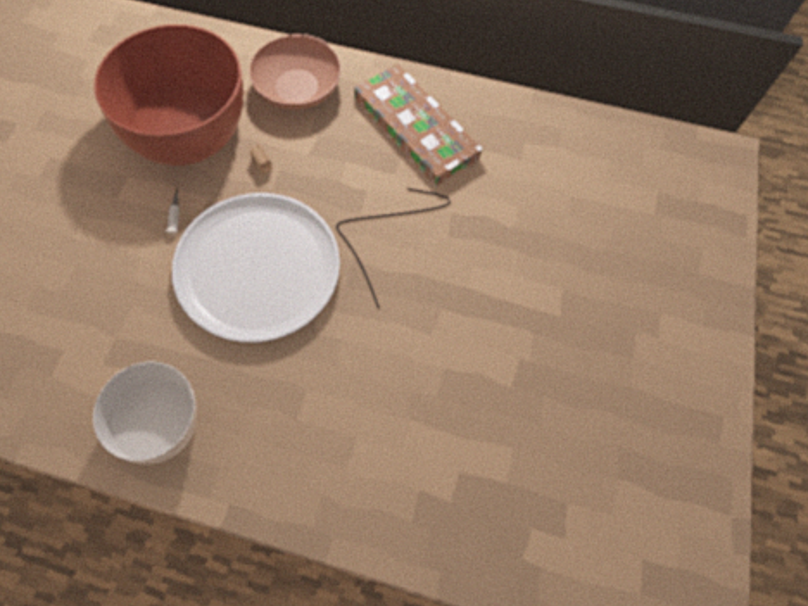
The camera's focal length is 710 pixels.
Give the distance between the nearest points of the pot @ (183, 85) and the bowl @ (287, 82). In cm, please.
2.2
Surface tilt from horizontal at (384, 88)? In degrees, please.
0
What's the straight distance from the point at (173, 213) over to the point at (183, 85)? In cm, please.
29.0
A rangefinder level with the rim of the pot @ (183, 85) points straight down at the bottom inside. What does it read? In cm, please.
12.1
